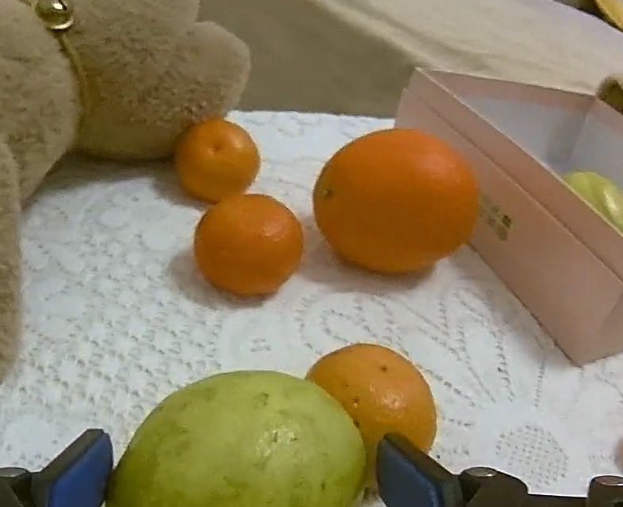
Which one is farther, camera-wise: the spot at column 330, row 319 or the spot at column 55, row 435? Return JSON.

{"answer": "spot at column 330, row 319"}

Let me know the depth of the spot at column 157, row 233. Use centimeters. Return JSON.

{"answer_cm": 27.8}

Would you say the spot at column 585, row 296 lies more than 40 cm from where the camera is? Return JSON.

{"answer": false}

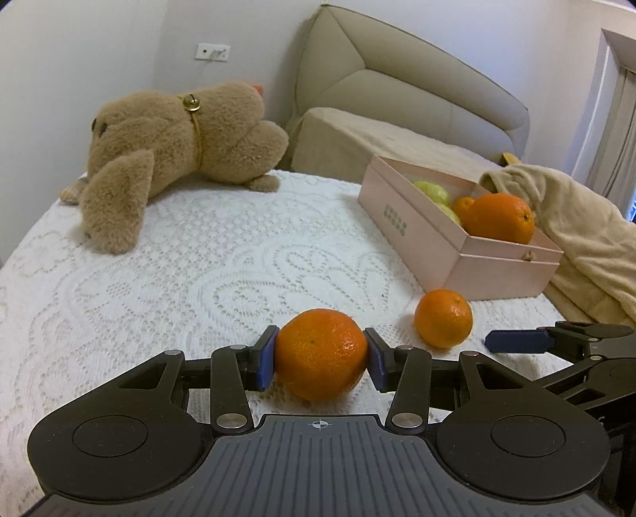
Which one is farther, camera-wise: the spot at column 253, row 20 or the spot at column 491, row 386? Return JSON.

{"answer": "spot at column 253, row 20"}

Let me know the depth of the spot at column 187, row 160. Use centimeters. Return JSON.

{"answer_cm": 26.0}

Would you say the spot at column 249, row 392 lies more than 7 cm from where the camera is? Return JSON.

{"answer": true}

